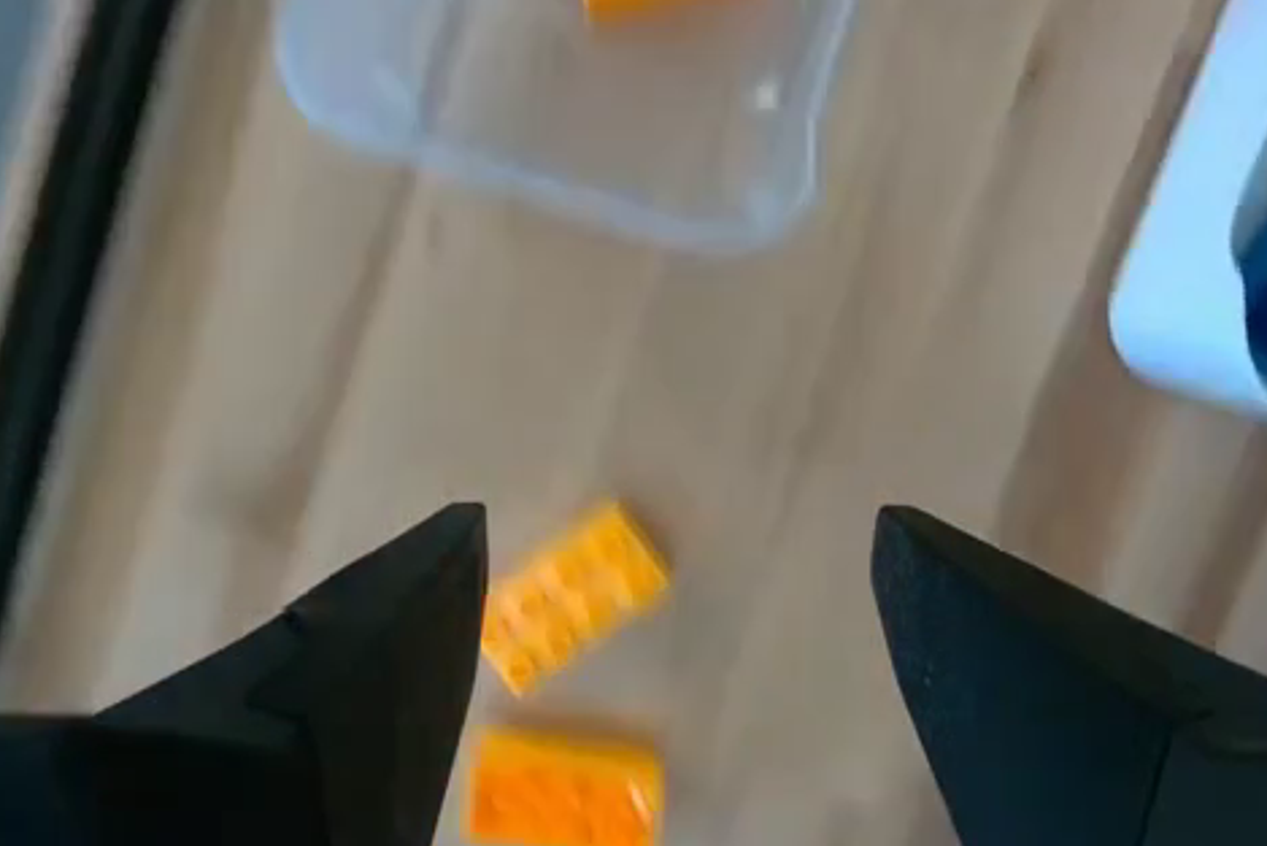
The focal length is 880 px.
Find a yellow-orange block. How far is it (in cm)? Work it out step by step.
Position in the image: (565, 793)
Opposite edges: (472, 785), (659, 810)
Size in pixels = √((659 - 472)² + (810 - 785)²) = 189 px
True size ≈ 6.4 cm
Distance = focal length × true size / size in pixels = 880 × 6.4 / 189 = 29.8 cm
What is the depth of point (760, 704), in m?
0.308
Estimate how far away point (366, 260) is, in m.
0.302
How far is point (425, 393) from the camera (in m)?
0.305
